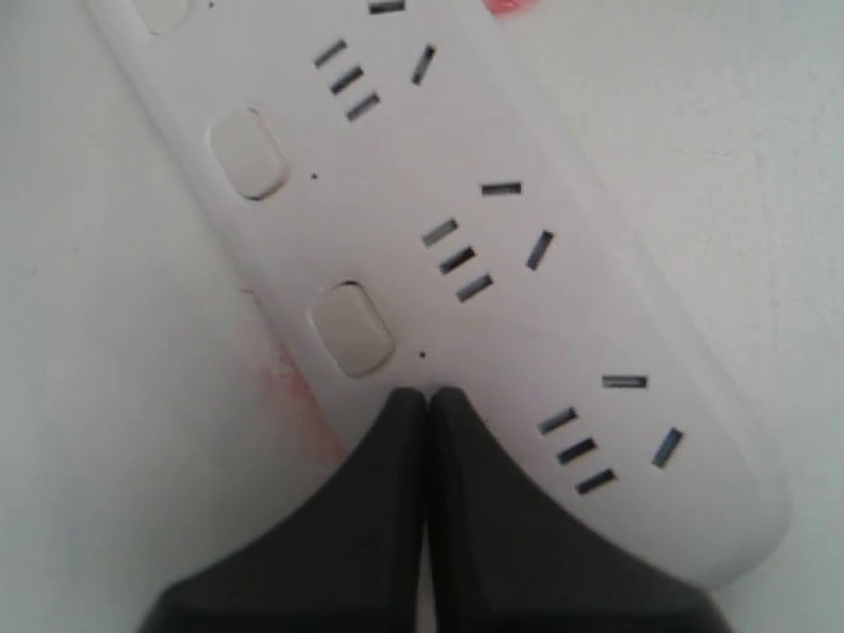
How far does the switch extend at its longest? 1.9 cm.
How far is the power strip at (554, 318) from the switch at (350, 329)? 4.1 cm.
In the real world, how wide is the switch? 1.3 cm.
